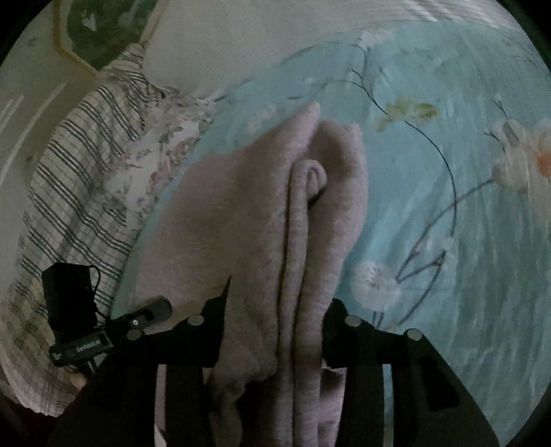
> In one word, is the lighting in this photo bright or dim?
Dim
> How far is it from the spot at pixel [106, 189] over to the pale blue floral bedsheet at [448, 172] (millimetres)? Leave out the unit.
743
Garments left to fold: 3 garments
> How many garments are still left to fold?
3 garments
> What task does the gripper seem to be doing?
Handling or folding cloth
> what is distance of the pale blue floral bedsheet at [448, 172] to the camera
(Unit: millimetres) Leave out the unit.
119
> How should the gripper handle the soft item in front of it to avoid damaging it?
Grip gently, without snagging
> Please report the distance between the lens and the spot at pixel [106, 189]. (Unit: millimetres) Leave out the unit.
487
